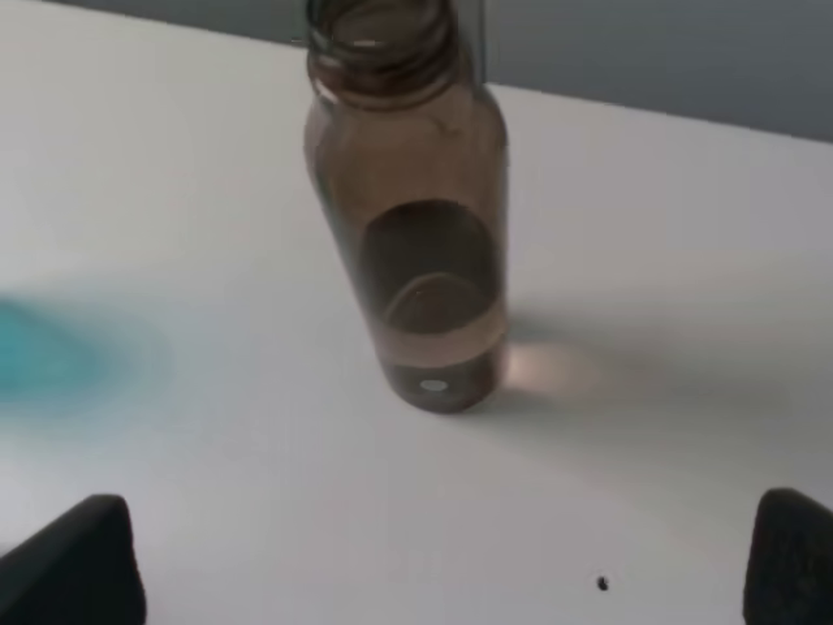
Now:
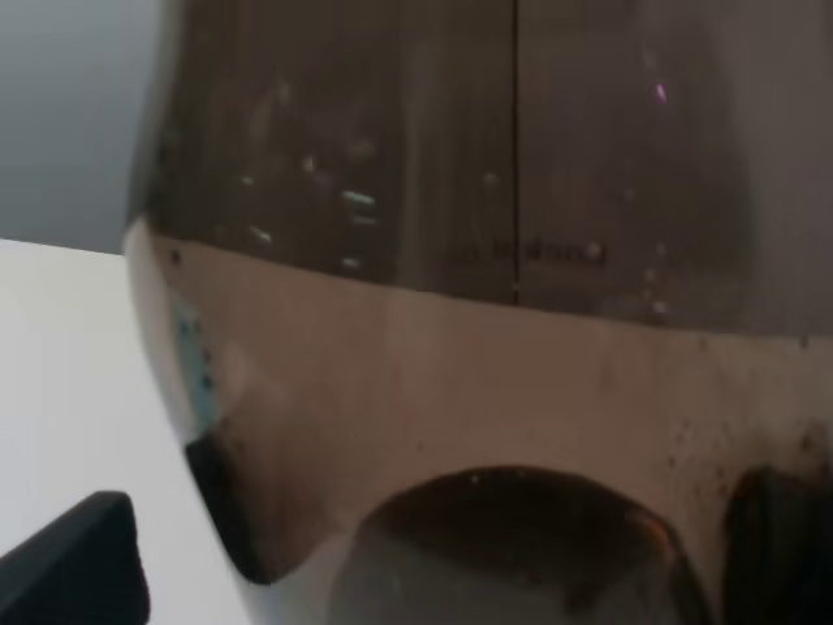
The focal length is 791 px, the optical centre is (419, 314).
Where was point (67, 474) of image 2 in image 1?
[187, 178]
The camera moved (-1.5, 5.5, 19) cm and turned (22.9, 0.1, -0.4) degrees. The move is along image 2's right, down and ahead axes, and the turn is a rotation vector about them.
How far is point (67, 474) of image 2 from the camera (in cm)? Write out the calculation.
In image 1: (187, 178)
Lens distortion: small
Corrected for the turn = (187, 178) rotated by (-22.9, -0.1, 0.4) degrees = (183, 497)
Disparity in x = 183 - 67 = 116 px
Pixels from centre = 183 - 419 = -236 px
Depth = (focal length * move right - pixels from centre * move ahead) / disparity = (791 * (-1.5) - (-236) * 19) / 116 = (-1186.5 - (-4484)) / 116 = 3297.5 / 116 = 28.4 cm
